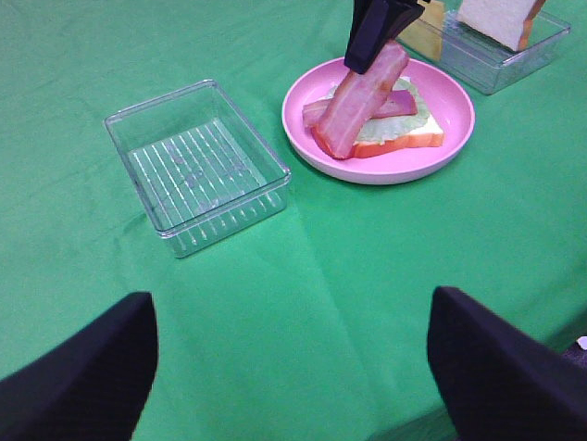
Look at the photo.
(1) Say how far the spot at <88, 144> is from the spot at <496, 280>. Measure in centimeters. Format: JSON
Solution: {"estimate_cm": 46.3}
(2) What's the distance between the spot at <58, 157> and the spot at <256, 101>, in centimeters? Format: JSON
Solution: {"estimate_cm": 24.3}
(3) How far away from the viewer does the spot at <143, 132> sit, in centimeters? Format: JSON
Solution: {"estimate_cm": 52.3}
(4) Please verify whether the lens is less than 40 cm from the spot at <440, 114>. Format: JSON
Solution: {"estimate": false}
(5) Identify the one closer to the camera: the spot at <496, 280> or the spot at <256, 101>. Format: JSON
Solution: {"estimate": "spot at <496, 280>"}
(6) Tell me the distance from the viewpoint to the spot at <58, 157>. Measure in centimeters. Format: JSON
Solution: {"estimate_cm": 52.9}
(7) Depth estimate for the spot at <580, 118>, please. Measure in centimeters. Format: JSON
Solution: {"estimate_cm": 52.4}
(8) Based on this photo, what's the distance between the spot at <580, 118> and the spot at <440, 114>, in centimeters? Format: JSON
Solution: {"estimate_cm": 15.9}
